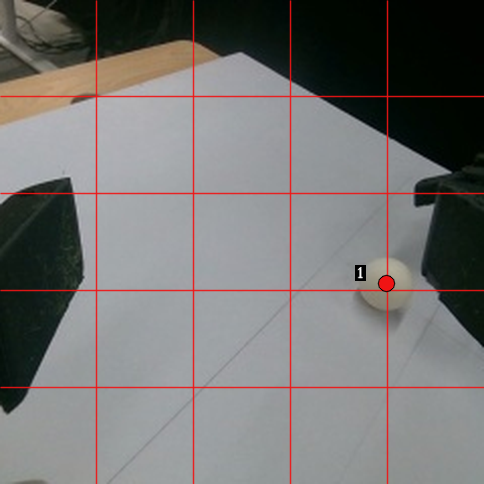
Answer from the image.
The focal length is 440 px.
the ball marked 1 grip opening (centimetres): 4
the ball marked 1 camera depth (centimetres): 32
